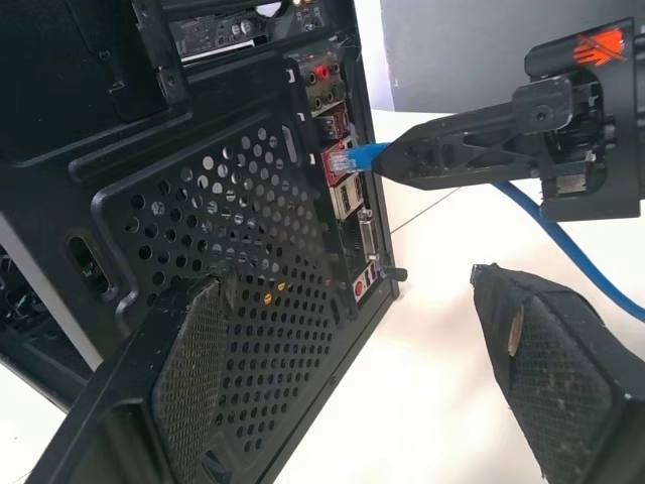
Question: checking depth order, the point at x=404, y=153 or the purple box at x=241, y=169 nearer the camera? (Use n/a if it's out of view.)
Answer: n/a

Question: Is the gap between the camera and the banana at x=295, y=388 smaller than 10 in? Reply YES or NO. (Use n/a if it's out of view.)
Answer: n/a

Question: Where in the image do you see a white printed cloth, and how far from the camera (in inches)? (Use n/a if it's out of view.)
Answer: n/a

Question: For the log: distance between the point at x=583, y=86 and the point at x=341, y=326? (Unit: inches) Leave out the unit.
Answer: 6.6

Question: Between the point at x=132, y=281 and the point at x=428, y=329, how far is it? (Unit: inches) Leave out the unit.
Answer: 7.6

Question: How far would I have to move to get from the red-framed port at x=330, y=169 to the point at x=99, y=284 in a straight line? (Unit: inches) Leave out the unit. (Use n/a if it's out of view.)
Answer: 5.1

